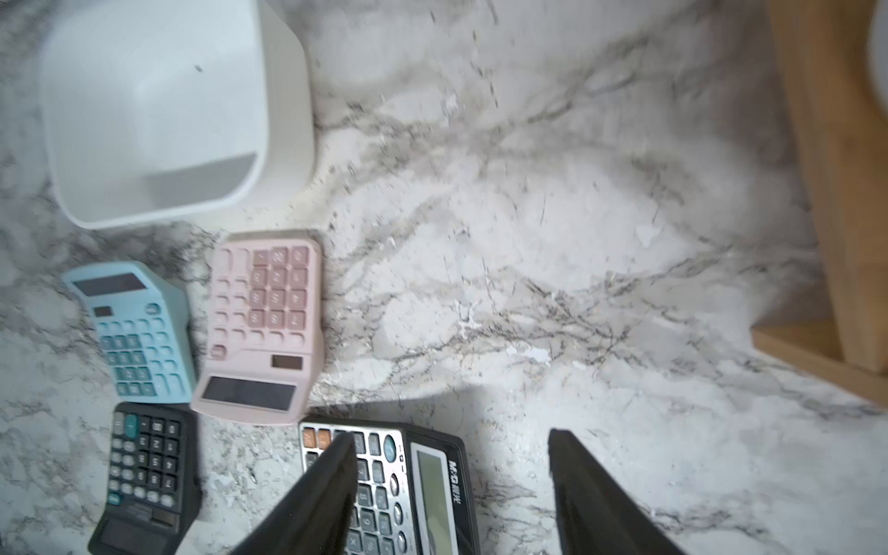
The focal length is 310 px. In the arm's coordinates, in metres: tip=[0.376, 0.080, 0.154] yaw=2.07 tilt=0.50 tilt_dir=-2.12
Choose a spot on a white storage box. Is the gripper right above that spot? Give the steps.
White storage box: pixel (177, 99)
Spot straight below the gripper: (499, 339)
Gap right in the picture: about -0.319 m
Gap up in the picture: about 0.206 m
Picture right, in the arm's axes = (cos(yaw), sin(yaw)) = (cos(2.07), sin(2.07)) = (-0.479, 0.878)
Picture up, in the arm's axes = (-sin(yaw), cos(yaw)) = (-0.878, -0.479)
Move = gap right * picture right + gap up * picture up = -0.319 * (-0.479, 0.878) + 0.206 * (-0.878, -0.479) = (-0.028, -0.379) m
Target = tip + move = (0.376, 0.080) + (-0.028, -0.379) = (0.348, -0.299) m
Length of the move = sqrt((-0.028)^2 + (-0.379)^2) = 0.380 m
Lined up (within 0.02 m)? 0.380 >= 0.02, so no
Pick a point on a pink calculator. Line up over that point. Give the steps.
Pink calculator: pixel (263, 365)
Spot straight below the gripper: (499, 339)
Gap right in the picture: about -0.199 m
Gap up in the picture: about -0.028 m
Picture right, in the arm's axes = (cos(yaw), sin(yaw)) = (cos(2.07), sin(2.07)) = (-0.479, 0.878)
Picture up, in the arm's axes = (-sin(yaw), cos(yaw)) = (-0.878, -0.479)
Move = gap right * picture right + gap up * picture up = -0.199 * (-0.479, 0.878) + (-0.028) * (-0.878, -0.479) = (0.120, -0.161) m
Target = tip + move = (0.376, 0.080) + (0.120, -0.161) = (0.496, -0.081) m
Length of the move = sqrt(0.120^2 + (-0.161)^2) = 0.201 m
Lined up already (within 0.02 m)? 0.201 >= 0.02, so no
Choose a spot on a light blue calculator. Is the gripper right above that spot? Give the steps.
Light blue calculator: pixel (137, 307)
Spot straight below the gripper: (499, 339)
Gap right in the picture: about -0.359 m
Gap up in the picture: about 0.011 m
Picture right, in the arm's axes = (cos(yaw), sin(yaw)) = (cos(2.07), sin(2.07)) = (-0.479, 0.878)
Picture up, in the arm's axes = (-sin(yaw), cos(yaw)) = (-0.878, -0.479)
Move = gap right * picture right + gap up * picture up = -0.359 * (-0.479, 0.878) + 0.011 * (-0.878, -0.479) = (0.162, -0.320) m
Target = tip + move = (0.376, 0.080) + (0.162, -0.320) = (0.538, -0.240) m
Length of the move = sqrt(0.162^2 + (-0.320)^2) = 0.359 m
Lined up (within 0.02 m)? 0.359 >= 0.02, so no
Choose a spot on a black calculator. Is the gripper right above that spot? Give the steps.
Black calculator: pixel (152, 505)
Spot straight below the gripper: (499, 339)
Gap right in the picture: about -0.358 m
Gap up in the picture: about -0.185 m
Picture right, in the arm's axes = (cos(yaw), sin(yaw)) = (cos(2.07), sin(2.07)) = (-0.479, 0.878)
Picture up, in the arm's axes = (-sin(yaw), cos(yaw)) = (-0.878, -0.479)
Move = gap right * picture right + gap up * picture up = -0.358 * (-0.479, 0.878) + (-0.185) * (-0.878, -0.479) = (0.334, -0.226) m
Target = tip + move = (0.376, 0.080) + (0.334, -0.226) = (0.710, -0.146) m
Length of the move = sqrt(0.334^2 + (-0.226)^2) = 0.403 m
Lined up (within 0.02 m)? 0.403 >= 0.02, so no
